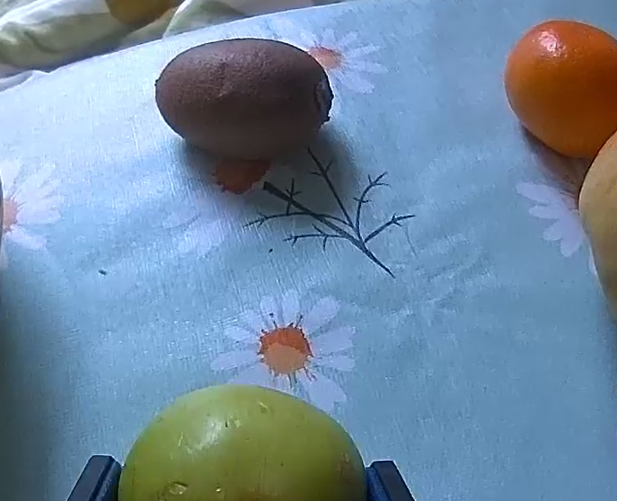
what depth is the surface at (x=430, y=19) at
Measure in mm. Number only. 259
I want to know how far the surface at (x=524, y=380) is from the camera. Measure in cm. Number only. 14.7
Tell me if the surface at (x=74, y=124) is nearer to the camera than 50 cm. yes
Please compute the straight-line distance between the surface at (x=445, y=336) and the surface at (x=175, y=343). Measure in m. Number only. 0.078
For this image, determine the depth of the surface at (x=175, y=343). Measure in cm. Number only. 15.6
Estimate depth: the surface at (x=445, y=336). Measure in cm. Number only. 15.6
